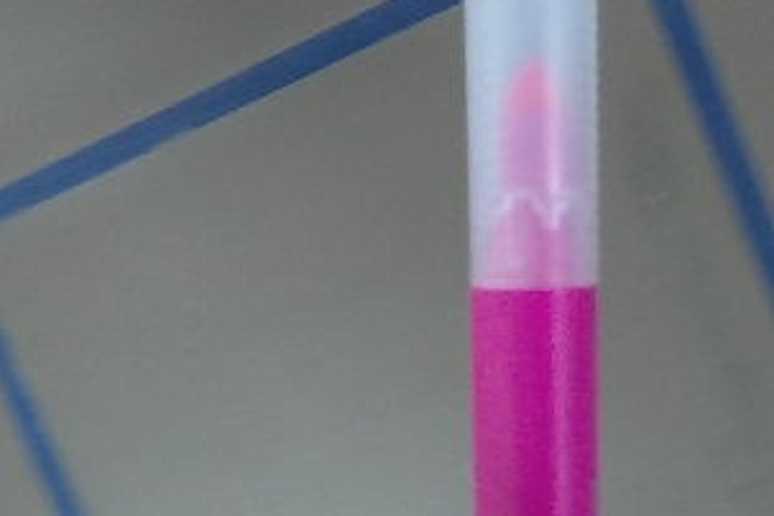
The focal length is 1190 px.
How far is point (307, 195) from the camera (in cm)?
36.9
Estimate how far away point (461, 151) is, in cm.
35.7
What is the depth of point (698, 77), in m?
0.341
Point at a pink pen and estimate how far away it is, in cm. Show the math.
Position in the image: (530, 16)
Edges: (477, 496), (594, 495)
Size in the image = √((594 - 477)² + (496 - 495)²) = 117 px
Actual size ≈ 1.4 cm
Distance from the camera = focal length · actual size / size in the image = 1190 · 1.4 / 117 = 14.2 cm
